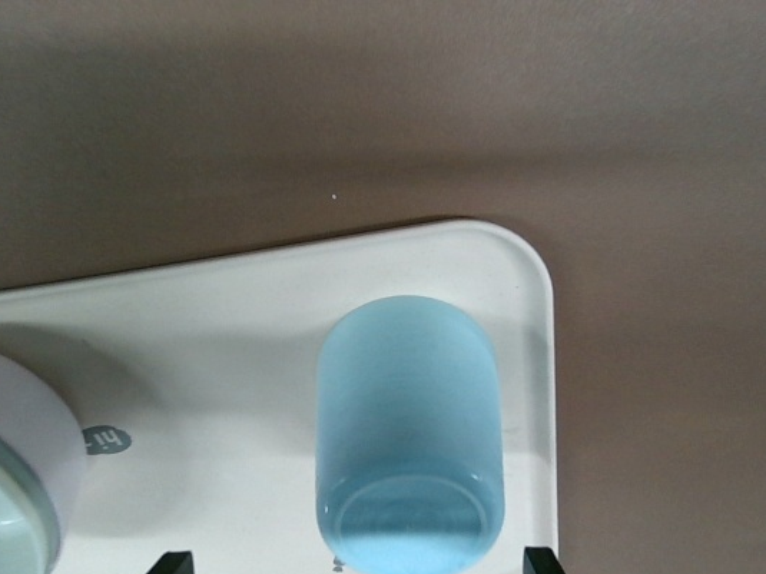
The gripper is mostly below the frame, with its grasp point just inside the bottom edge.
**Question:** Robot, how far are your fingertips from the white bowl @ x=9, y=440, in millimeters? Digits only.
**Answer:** 135

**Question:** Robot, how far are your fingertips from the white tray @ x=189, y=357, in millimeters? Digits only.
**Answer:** 121

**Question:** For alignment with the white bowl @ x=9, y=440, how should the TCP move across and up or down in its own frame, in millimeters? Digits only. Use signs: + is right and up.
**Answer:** [-128, 27]

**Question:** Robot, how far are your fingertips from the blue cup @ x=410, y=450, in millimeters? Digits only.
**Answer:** 39

